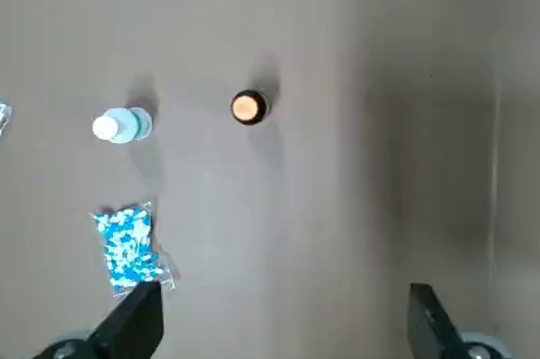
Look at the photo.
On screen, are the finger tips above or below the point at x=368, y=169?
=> Below
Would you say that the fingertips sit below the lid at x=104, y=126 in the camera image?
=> Yes
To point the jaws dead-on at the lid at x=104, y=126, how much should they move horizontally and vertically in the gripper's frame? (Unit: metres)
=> Left by 0.244 metres, then up by 0.039 metres
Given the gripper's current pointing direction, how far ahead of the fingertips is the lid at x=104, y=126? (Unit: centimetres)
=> 35.1 centimetres
